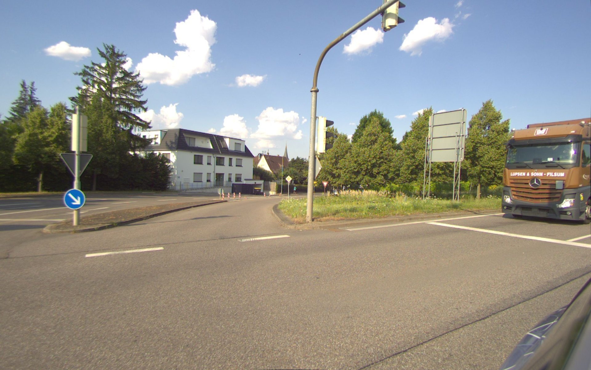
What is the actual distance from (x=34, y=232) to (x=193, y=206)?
42.2 feet

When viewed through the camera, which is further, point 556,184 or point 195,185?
point 195,185

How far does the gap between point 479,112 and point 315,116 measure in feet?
94.5

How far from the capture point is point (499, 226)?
9760 mm

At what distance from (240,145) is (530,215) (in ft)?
177

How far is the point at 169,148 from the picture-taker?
48419 millimetres

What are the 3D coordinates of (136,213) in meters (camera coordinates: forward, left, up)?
(13.37, 6.79, -1.36)

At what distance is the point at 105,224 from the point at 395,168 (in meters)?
28.9

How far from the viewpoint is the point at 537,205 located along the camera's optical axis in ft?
37.3

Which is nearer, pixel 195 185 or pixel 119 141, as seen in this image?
pixel 119 141

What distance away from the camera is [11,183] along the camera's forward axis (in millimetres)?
27842

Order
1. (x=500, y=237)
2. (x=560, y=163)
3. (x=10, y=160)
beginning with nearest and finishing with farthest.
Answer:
(x=500, y=237) → (x=560, y=163) → (x=10, y=160)

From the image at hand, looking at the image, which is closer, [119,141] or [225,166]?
[119,141]

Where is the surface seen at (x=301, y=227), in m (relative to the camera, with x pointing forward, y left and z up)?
(9.29, -0.31, -1.35)

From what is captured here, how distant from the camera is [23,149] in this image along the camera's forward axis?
25821mm

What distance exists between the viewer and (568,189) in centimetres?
1066

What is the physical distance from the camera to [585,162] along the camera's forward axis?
34.6 ft

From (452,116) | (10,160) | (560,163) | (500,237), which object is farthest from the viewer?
(10,160)

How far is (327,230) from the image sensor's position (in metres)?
8.99

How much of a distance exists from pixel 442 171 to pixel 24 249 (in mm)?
30025

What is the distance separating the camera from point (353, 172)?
38360mm

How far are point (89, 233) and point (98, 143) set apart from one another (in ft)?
92.4

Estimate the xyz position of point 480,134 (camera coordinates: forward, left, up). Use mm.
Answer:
(29533, -18255, 4386)
